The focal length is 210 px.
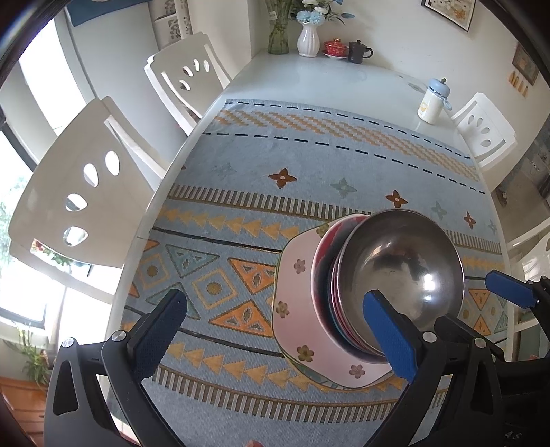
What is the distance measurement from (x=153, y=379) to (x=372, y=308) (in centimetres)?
27.5

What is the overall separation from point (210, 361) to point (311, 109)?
1.680 ft

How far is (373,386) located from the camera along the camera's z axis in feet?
0.60

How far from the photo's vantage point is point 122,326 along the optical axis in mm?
213

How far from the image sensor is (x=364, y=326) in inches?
4.92

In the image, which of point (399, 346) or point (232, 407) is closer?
point (399, 346)

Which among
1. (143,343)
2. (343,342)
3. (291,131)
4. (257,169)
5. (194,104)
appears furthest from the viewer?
(194,104)

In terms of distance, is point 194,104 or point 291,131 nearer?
point 291,131

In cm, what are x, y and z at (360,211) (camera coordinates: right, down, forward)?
(12.9, -1.8, 30.3)

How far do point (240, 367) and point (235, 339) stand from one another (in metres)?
0.04

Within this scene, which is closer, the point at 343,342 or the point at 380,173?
the point at 343,342

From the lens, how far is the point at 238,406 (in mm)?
177

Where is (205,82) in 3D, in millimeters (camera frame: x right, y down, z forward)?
(-236, -483, 581)

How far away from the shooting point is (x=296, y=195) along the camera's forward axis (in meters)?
0.32

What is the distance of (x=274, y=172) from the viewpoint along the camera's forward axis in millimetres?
339

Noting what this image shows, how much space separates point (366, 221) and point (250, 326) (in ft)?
0.57

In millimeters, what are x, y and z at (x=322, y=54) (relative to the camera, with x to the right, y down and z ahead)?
(212, -752, 701)

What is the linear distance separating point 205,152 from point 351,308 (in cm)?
35.3

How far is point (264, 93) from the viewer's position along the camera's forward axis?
479 millimetres

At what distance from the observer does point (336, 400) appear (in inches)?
7.00

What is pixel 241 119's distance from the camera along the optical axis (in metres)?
0.41

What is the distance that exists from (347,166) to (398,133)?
21.7 cm

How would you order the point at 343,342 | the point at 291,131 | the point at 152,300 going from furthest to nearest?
the point at 291,131 → the point at 152,300 → the point at 343,342
